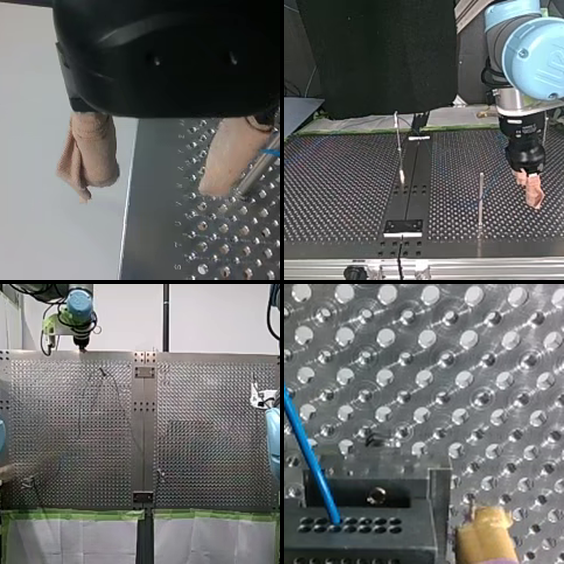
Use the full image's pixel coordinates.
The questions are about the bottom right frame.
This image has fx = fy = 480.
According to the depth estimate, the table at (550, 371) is 25cm from the camera.
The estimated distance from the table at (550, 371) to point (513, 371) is 2cm.
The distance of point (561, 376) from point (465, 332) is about 5cm.
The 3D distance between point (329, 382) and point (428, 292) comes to 6cm.
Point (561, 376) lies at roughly 25cm from the camera.
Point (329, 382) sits 24cm from the camera.
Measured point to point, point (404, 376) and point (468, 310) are 4cm apart.
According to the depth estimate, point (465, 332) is 24cm from the camera.
